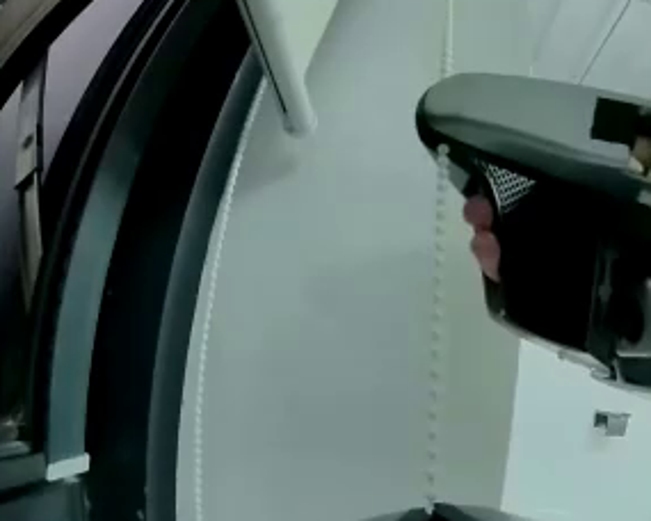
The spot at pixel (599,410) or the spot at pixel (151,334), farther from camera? the spot at pixel (599,410)
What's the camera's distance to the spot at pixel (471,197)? ~0.140 m
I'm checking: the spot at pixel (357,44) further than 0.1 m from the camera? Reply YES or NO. YES
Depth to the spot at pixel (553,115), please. ~0.095 m
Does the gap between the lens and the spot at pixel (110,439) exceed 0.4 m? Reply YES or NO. NO
